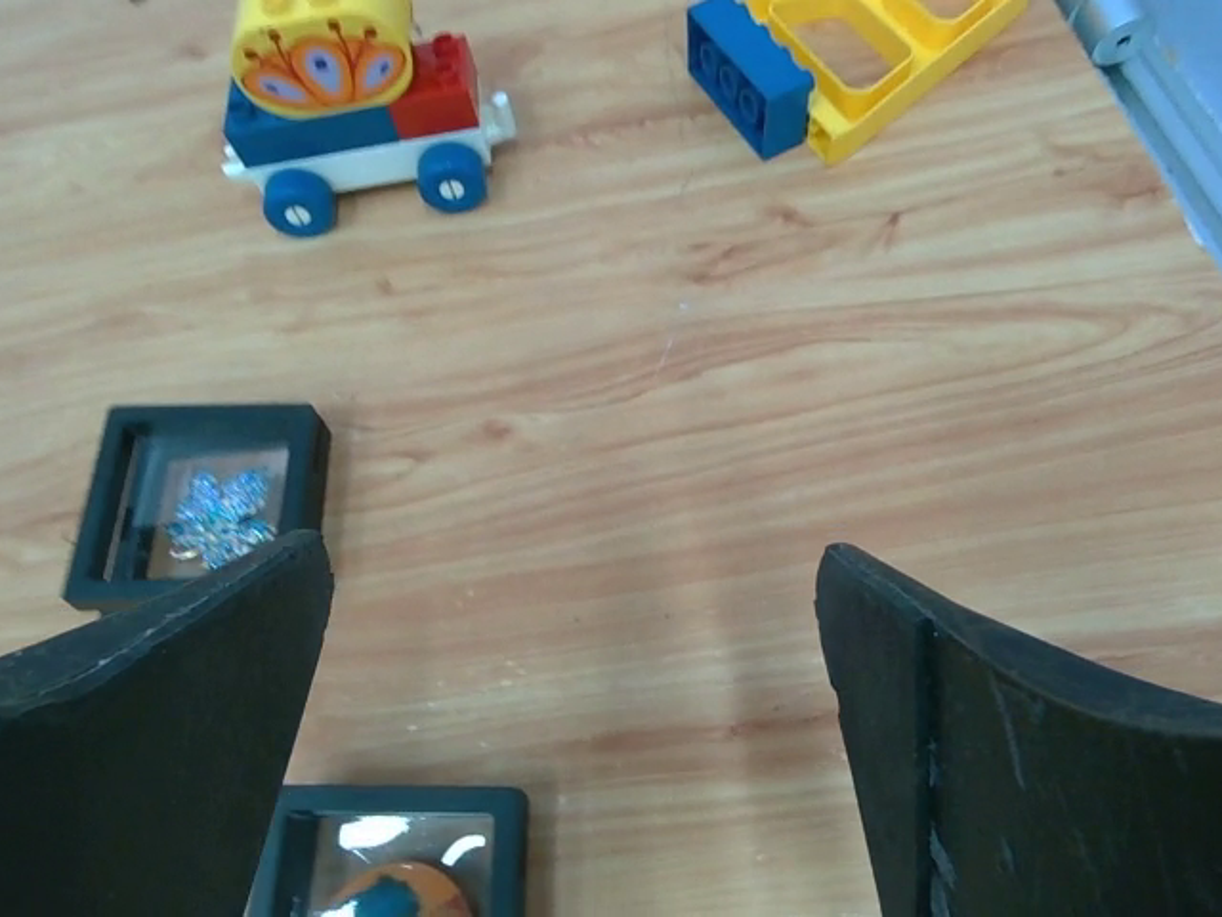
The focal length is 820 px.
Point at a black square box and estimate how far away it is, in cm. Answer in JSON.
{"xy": [209, 469], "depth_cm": 28.0}
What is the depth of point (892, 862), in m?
0.108
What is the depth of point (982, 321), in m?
0.289
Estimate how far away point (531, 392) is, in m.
0.296
